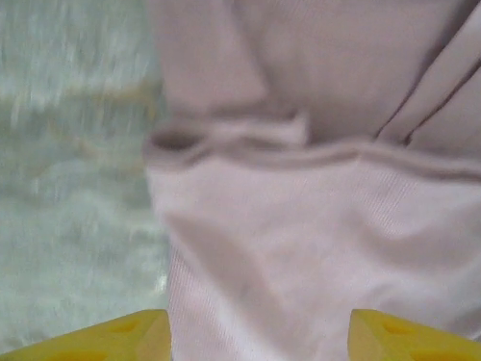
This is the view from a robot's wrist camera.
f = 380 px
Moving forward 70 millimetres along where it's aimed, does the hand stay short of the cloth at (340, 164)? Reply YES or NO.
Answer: YES.
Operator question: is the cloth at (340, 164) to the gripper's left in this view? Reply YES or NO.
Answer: NO.
